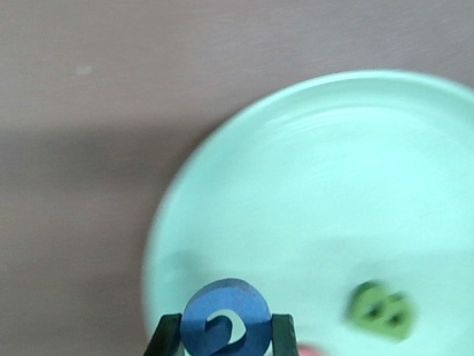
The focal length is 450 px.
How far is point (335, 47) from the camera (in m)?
0.207
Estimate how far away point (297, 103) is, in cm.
19.4
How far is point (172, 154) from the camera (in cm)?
21.5
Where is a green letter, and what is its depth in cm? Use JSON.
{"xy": [381, 310], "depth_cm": 22.0}
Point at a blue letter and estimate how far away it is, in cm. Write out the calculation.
Pixel: (226, 327)
Opposite edges: (186, 347), (268, 306)
Size in the image = √((268 - 186)² + (347 - 306)²) = 92 px
Physical size ≈ 3.1 cm
Depth = focal length × physical size / size in the image = 450 × 3.1 / 92 = 15.2 cm
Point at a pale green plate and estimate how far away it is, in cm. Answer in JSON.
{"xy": [402, 187], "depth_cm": 21.4}
